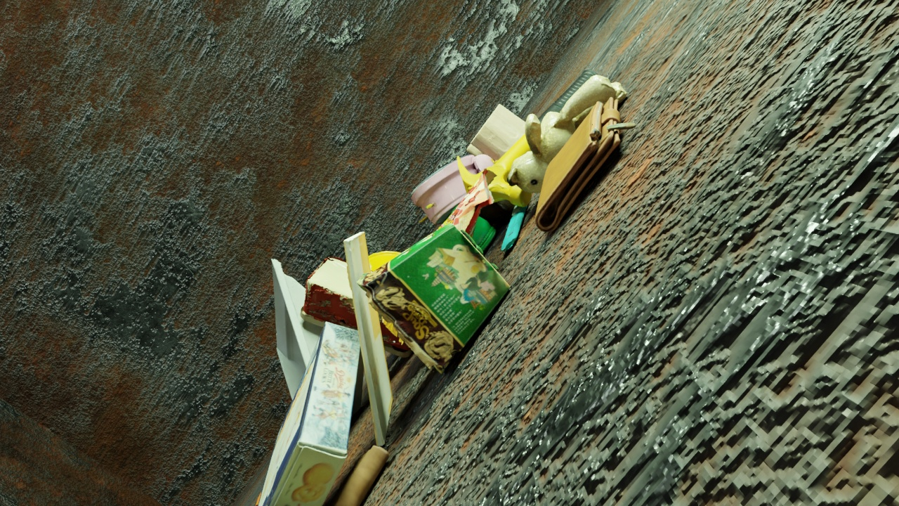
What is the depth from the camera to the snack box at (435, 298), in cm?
61.7
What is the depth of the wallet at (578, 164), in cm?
60.0
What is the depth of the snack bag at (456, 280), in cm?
75.1
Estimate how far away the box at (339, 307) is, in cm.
89.6
